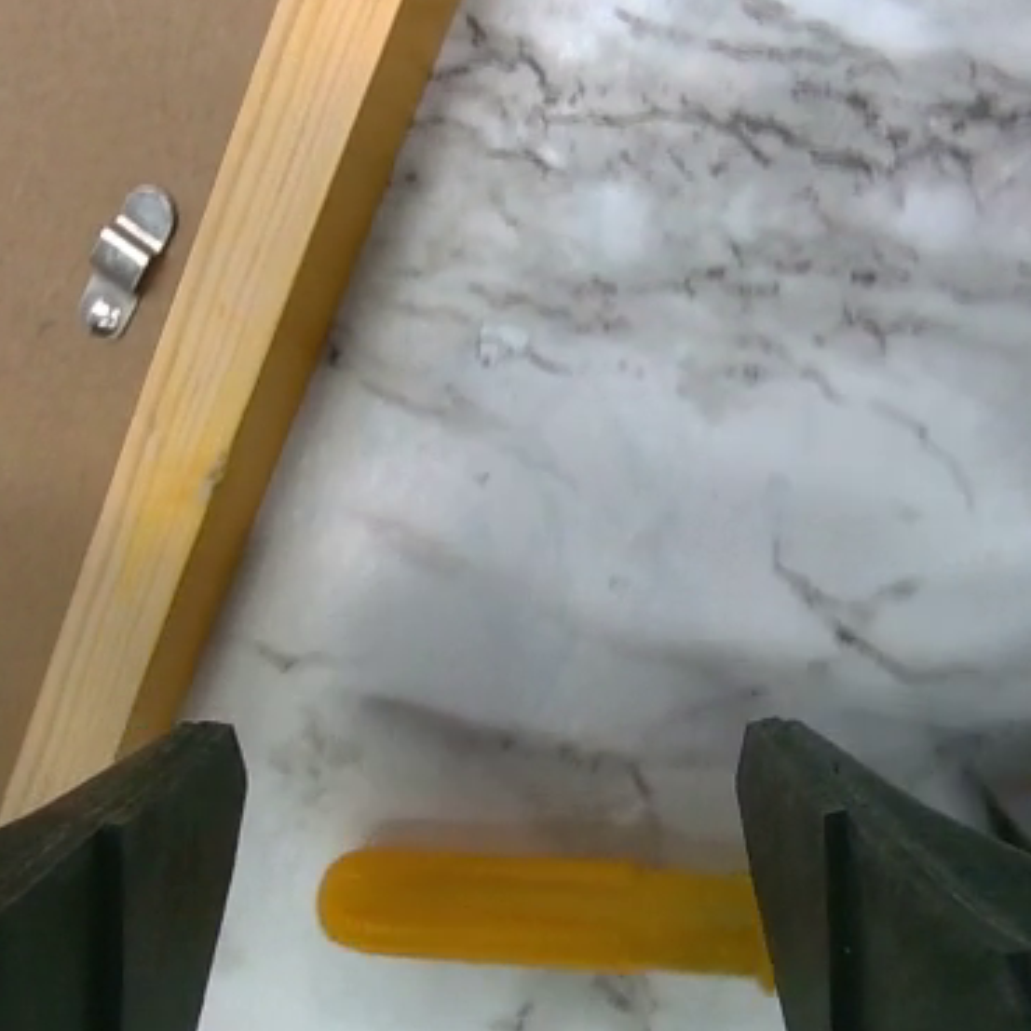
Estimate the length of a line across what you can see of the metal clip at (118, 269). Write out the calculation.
Real size ≈ 2.3 cm
Endpoints: (88, 329), (159, 190)
Apparent size = sqrt((159 - 88)^2 + (329 - 190)^2) = 156 px
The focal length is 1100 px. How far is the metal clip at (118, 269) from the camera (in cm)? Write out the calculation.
Depth = focal length * real size / apparent size = 1100 * 2.3 / 156 = 16.2 cm
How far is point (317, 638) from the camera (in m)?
0.17
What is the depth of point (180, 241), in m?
0.15
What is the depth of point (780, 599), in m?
0.16
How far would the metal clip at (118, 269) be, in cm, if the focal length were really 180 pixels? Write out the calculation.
Depth = focal length * real size / apparent size = 180 * 2.3 / 156 = 2.7 cm
